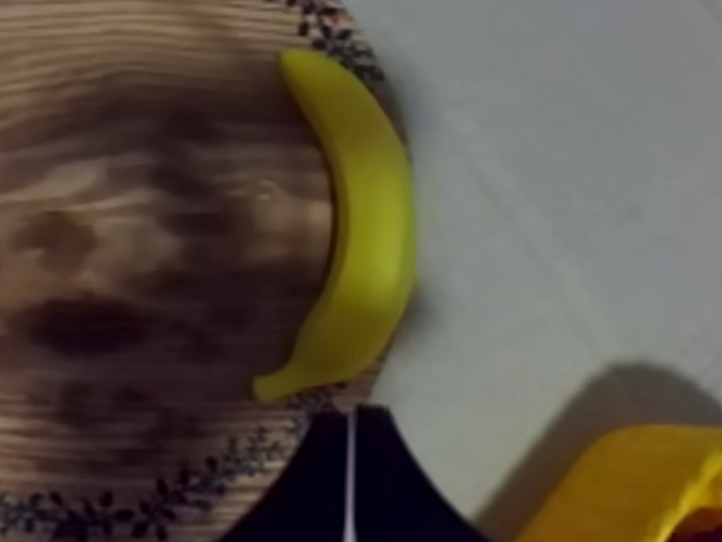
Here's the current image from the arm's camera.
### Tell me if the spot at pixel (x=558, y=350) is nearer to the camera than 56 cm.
yep

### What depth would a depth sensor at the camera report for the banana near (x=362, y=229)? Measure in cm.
27.0 cm

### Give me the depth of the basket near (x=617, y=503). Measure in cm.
26.0 cm

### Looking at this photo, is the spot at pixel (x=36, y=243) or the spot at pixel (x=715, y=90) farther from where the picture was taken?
the spot at pixel (x=715, y=90)

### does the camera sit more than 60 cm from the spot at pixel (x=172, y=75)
nope

